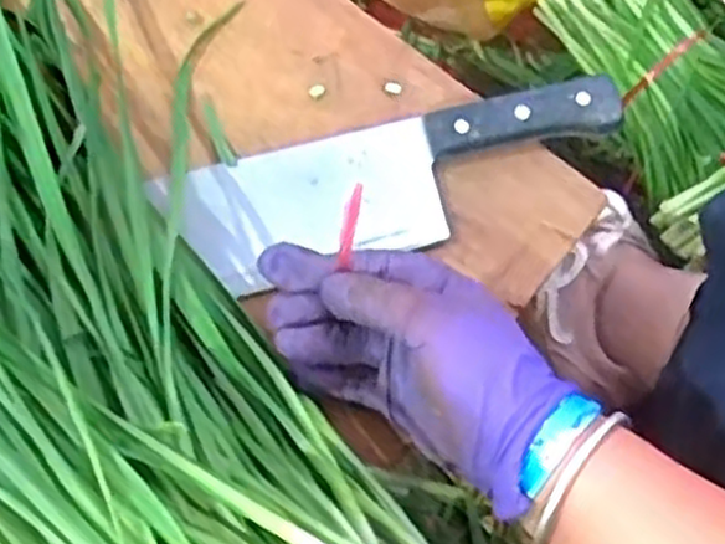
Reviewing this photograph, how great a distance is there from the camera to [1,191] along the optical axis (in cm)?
44.6

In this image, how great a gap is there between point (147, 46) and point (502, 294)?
23.5 centimetres

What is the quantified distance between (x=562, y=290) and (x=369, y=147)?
0.788 feet

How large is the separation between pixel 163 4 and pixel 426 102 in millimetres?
157

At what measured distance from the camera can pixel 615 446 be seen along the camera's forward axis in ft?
1.217

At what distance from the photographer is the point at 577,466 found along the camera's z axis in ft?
1.211

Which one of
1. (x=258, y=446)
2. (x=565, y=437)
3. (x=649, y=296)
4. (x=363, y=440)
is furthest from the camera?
(x=649, y=296)

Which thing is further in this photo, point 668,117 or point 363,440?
point 668,117

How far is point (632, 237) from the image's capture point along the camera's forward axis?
0.682m

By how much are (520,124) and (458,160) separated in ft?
0.119

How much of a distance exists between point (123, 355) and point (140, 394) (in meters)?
0.020

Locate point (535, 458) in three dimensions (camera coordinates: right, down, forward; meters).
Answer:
(0.068, 0.074, 0.374)

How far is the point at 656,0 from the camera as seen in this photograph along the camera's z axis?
26.83 inches

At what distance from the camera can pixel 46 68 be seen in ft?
1.657

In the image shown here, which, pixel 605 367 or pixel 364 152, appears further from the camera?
pixel 605 367

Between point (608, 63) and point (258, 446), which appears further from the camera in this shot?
point (608, 63)

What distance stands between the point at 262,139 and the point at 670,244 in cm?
30.3

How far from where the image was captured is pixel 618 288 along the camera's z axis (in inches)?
25.51

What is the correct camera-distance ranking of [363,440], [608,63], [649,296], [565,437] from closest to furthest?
[565,437]
[363,440]
[649,296]
[608,63]

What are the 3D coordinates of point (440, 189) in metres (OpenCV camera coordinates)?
(0.040, -0.042, 0.486)

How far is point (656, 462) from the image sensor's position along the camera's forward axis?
367 millimetres

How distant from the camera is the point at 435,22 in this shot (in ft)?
2.724

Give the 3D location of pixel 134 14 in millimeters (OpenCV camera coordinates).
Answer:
(-125, -141, 530)
